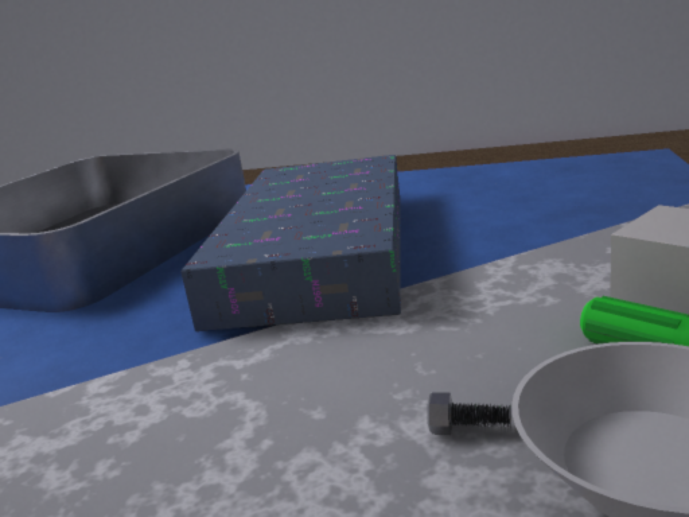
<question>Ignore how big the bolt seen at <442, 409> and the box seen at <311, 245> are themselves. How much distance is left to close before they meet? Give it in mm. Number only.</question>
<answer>107</answer>
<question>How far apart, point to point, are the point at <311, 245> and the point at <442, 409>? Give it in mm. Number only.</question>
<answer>161</answer>
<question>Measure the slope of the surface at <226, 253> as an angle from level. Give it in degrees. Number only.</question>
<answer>0</answer>
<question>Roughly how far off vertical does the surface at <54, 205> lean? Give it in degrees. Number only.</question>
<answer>0</answer>
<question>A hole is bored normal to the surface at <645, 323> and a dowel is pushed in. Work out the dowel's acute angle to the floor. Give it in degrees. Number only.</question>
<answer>37</answer>
